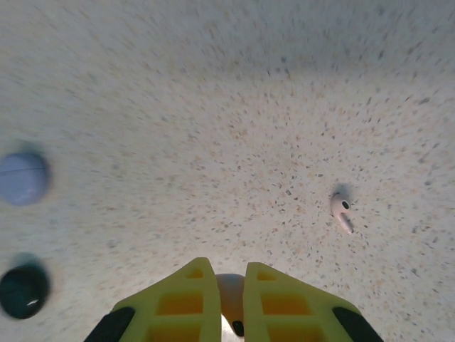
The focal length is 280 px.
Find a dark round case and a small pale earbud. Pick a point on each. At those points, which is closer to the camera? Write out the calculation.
Dark round case: at (23, 290), depth ≈ 25.3 cm
Small pale earbud: at (230, 293), depth ≈ 8.8 cm
Comparison: 8.8 < 25.3
Closer to the camera: small pale earbud
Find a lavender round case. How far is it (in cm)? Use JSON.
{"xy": [22, 179], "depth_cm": 24.6}
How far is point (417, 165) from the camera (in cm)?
20.7
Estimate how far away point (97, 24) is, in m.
0.25
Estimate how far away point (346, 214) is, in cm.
21.8
